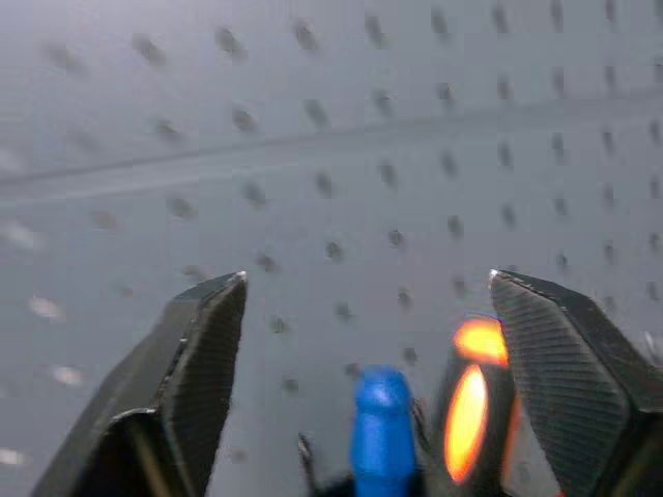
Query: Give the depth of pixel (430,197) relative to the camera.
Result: 17.7 centimetres.
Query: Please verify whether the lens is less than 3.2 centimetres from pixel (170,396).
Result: No.
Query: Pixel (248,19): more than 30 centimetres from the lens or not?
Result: No.
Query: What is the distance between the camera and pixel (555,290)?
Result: 8.3 centimetres.
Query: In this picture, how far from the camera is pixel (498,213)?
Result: 18.5 centimetres.
